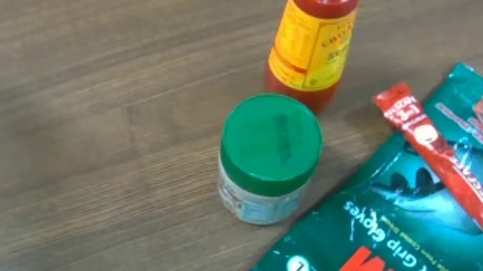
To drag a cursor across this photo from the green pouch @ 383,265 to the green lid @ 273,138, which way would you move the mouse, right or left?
left

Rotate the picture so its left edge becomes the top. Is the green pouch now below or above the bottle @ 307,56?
below

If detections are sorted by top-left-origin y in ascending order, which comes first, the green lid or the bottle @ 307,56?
the bottle

